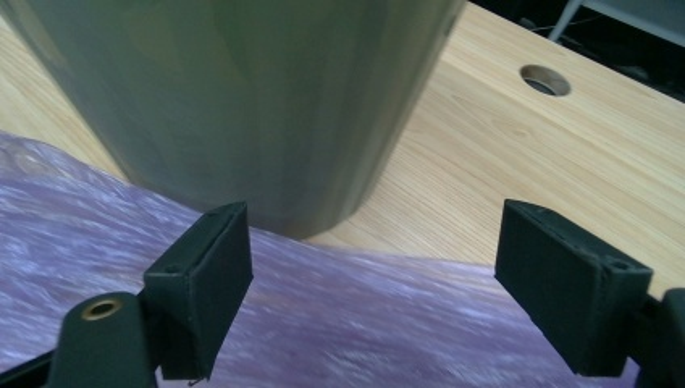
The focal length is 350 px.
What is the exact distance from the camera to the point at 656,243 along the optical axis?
229mm

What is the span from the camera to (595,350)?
6.6 centimetres

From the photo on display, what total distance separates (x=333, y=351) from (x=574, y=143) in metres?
0.252

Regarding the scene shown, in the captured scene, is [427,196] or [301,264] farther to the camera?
[427,196]

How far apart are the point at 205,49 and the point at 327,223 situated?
11.7cm

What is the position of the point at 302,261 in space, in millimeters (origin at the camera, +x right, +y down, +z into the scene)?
(-20, 35, 185)

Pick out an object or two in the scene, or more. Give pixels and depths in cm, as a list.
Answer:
- bucket wall [243, 97]: 10.8 cm
- purple bag [323, 322]: 16.8 cm

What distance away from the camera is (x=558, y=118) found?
0.977 ft

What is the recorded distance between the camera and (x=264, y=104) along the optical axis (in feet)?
0.366

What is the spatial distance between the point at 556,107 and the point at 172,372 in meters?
0.345

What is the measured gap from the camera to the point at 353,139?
0.141 meters

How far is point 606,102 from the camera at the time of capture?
1.064 ft

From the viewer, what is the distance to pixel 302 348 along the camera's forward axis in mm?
160

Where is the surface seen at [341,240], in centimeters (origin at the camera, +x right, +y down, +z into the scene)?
(0.0, 2.6, 19.8)

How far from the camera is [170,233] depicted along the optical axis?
183 mm

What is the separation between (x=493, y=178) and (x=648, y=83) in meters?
2.002

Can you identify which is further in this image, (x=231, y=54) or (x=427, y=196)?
(x=427, y=196)

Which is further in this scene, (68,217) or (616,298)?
(68,217)
